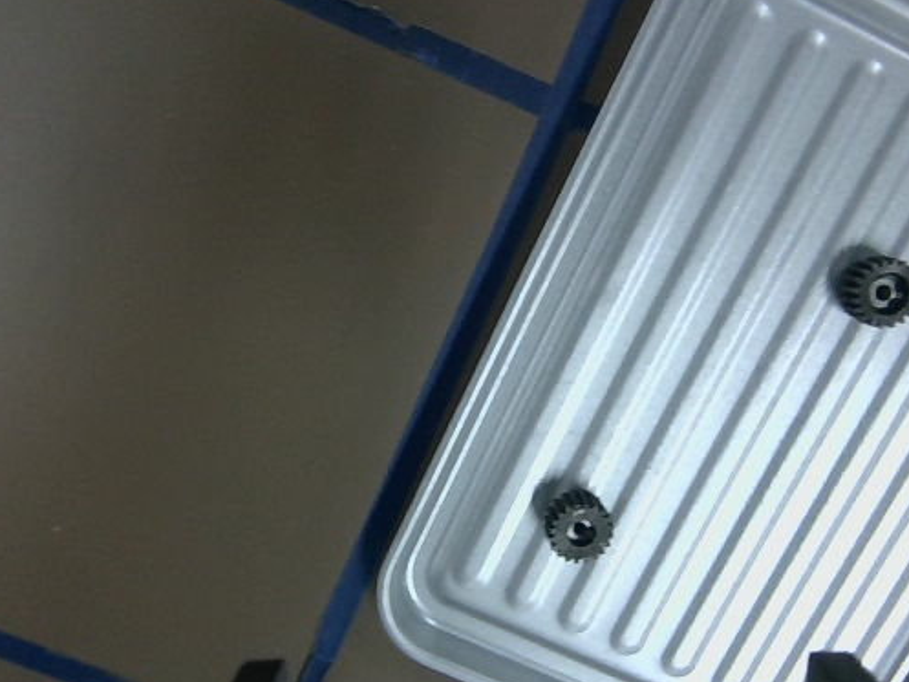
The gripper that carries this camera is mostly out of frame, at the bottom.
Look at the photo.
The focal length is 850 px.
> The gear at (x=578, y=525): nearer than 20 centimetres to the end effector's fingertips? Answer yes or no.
yes
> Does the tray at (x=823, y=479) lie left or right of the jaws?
right
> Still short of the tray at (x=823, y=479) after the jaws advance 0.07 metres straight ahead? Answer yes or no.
yes
